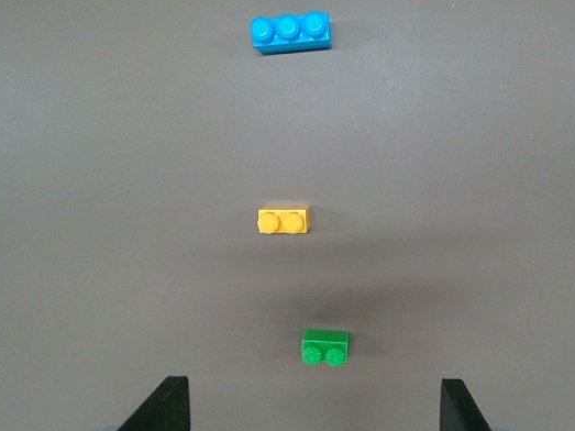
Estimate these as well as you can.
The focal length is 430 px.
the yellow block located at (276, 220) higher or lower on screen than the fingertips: higher
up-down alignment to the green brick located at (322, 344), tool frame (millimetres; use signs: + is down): +137
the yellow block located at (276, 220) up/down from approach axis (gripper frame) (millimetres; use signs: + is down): -35
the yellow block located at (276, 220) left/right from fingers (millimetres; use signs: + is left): +77
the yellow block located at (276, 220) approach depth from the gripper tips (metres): 0.389
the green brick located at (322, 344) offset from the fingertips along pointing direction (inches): 16.1
